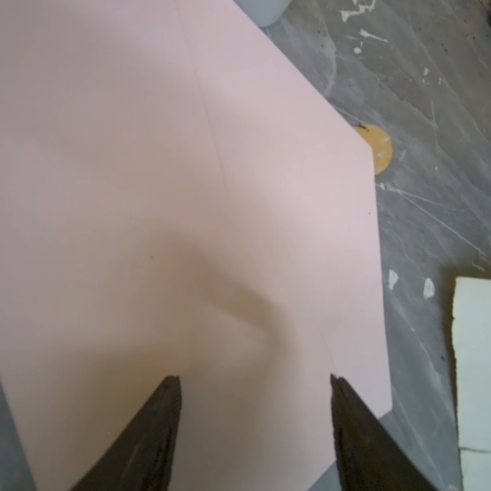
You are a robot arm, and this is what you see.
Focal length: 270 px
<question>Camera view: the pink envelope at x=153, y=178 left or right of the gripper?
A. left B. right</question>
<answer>A</answer>
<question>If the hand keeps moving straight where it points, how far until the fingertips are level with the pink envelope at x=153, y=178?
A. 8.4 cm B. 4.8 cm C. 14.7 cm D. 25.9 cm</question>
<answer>B</answer>
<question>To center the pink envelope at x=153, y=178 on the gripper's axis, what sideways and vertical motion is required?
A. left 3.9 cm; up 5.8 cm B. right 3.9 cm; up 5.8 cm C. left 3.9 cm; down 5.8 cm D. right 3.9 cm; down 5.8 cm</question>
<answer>A</answer>
